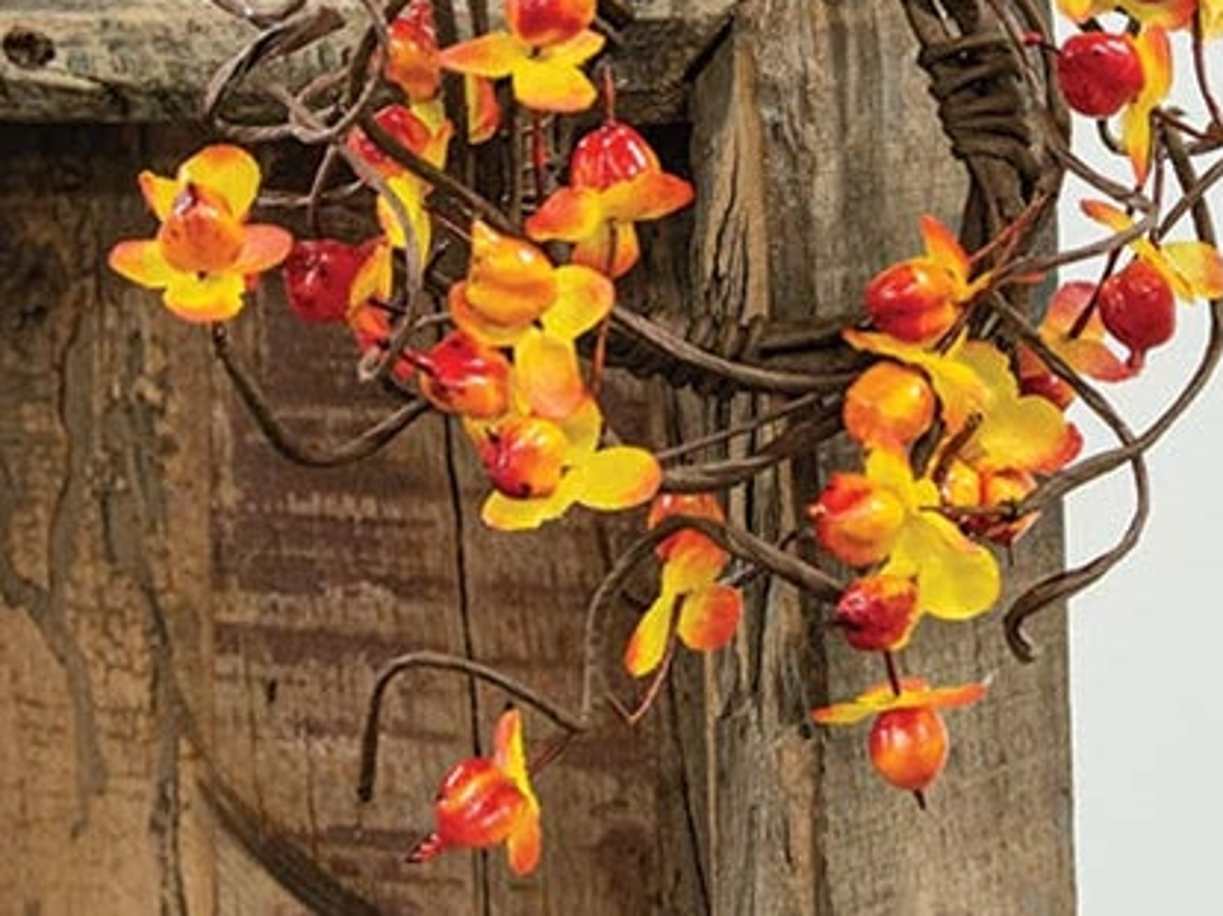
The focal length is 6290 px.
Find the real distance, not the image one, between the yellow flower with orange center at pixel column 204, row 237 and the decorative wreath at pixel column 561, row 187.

Around 8.4 cm.

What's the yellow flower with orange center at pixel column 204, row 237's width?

Around 2.7 cm.

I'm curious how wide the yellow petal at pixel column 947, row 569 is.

Around 1.3 cm.

